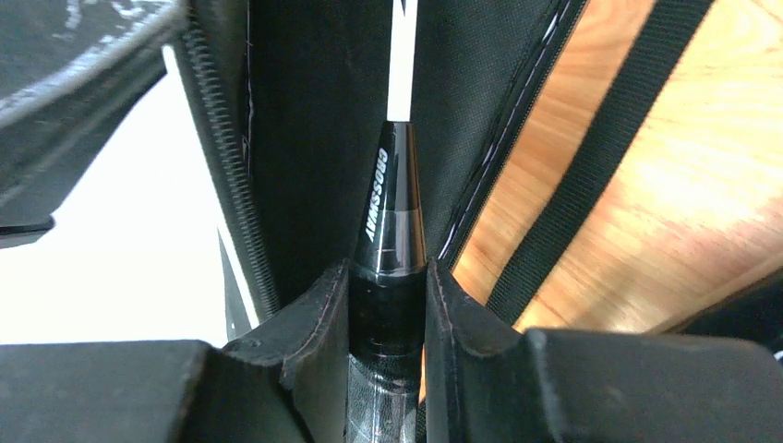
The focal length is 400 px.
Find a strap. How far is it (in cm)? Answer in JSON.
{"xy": [645, 82], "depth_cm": 15.1}
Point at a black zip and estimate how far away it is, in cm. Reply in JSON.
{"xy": [476, 193], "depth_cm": 21.3}
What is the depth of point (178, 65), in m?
0.094
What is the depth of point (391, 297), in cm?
12.1
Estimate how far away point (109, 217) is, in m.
0.383
